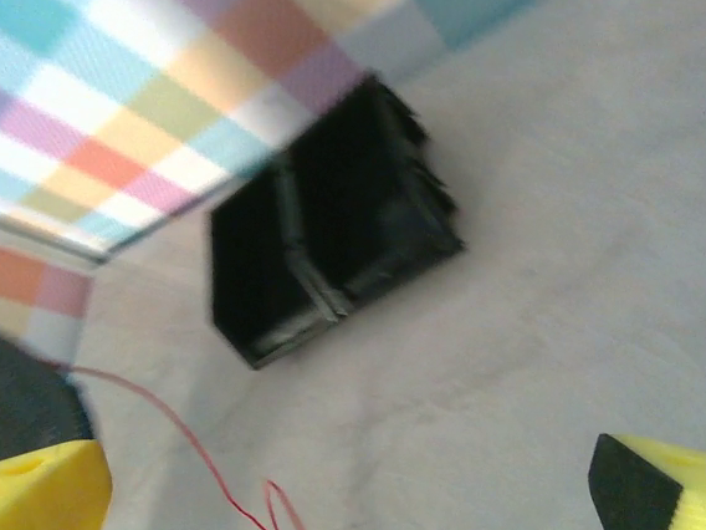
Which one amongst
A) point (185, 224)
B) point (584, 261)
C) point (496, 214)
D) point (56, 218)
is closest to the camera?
point (584, 261)

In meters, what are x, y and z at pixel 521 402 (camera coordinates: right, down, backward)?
(0.114, 0.093, -0.331)

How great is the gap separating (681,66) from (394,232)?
0.242m

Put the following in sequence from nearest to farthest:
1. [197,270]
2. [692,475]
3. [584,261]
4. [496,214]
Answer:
1. [692,475]
2. [584,261]
3. [496,214]
4. [197,270]

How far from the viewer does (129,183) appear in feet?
2.400

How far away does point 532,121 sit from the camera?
406mm

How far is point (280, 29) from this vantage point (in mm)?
491

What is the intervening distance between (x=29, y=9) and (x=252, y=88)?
0.226m

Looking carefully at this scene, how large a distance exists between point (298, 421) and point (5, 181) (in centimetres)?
62.0

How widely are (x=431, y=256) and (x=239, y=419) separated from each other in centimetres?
27.8

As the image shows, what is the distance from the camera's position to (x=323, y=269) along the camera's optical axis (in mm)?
416

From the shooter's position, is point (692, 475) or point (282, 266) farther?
point (282, 266)

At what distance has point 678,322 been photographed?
29.0cm

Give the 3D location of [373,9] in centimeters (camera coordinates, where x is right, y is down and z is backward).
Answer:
(1.9, -24.3, -47.0)

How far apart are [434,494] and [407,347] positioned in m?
0.114

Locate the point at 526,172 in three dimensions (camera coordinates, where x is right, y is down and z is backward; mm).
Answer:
(138, -73, -393)

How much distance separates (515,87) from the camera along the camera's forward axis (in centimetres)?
43.0

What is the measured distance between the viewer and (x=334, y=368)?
44.8cm

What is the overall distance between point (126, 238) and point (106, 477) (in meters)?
0.881

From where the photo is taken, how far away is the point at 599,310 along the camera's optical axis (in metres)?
0.320

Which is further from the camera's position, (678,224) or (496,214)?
(496,214)

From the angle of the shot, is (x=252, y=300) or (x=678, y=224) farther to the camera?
(x=252, y=300)

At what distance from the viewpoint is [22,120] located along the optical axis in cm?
61.3
